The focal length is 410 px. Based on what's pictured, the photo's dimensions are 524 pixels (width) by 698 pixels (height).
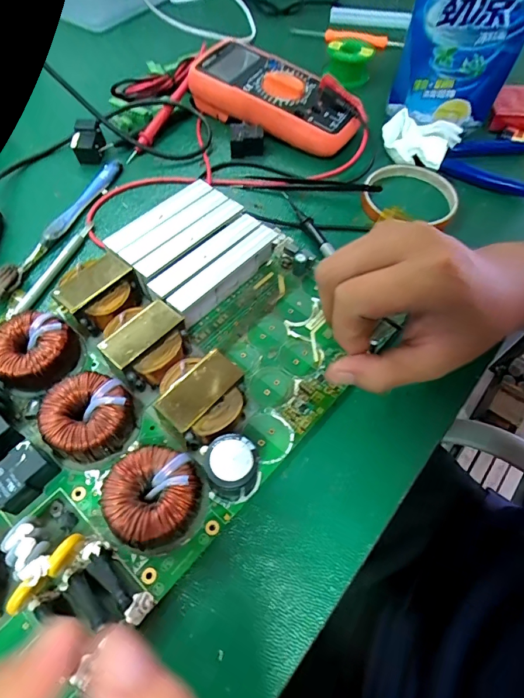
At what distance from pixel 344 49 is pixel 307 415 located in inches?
17.56

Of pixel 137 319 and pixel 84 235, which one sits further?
pixel 84 235

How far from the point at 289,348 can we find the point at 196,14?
1.886 ft

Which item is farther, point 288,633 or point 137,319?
point 137,319

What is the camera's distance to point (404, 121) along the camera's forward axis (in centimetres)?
39.8

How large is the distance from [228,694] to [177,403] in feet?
0.461

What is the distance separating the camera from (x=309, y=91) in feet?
1.313

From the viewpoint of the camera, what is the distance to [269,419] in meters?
0.261

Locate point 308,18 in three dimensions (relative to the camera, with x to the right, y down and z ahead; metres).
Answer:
(0.066, -0.466, 0.574)

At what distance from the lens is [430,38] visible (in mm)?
353

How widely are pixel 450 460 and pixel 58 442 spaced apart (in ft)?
1.529

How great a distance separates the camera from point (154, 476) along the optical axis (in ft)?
0.715

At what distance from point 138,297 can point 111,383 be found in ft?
0.258

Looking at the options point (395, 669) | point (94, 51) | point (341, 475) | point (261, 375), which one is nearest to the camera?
point (341, 475)

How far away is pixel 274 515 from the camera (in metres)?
0.234

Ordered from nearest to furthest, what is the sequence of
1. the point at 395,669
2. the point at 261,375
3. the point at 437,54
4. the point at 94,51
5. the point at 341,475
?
the point at 341,475
the point at 261,375
the point at 395,669
the point at 437,54
the point at 94,51

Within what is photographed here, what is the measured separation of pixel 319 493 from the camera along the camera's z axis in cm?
24.2

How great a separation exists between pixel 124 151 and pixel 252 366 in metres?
0.274

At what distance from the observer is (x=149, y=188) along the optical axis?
37.7 cm

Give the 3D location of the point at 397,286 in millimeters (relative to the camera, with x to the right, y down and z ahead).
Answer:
(62, -28, 186)

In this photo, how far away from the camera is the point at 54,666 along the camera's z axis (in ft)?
0.305

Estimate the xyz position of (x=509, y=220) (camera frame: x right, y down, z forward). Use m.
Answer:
(0.243, -0.126, 0.400)

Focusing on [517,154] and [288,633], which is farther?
[517,154]
